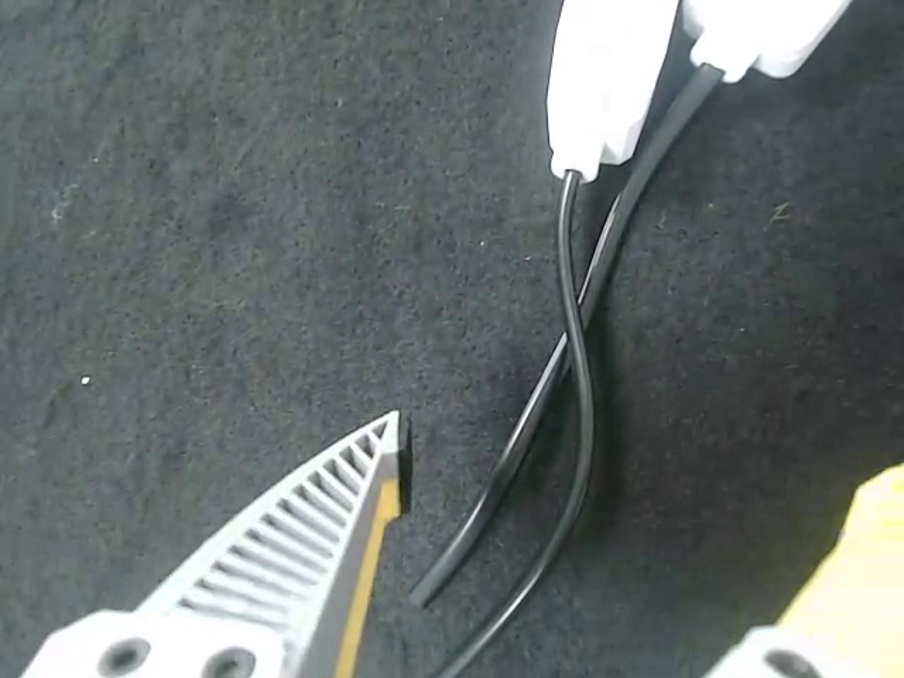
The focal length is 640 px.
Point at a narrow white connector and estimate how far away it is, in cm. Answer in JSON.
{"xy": [610, 41], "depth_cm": 12.8}
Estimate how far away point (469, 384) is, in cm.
15.3
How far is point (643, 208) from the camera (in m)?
0.147
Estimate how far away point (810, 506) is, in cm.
13.1
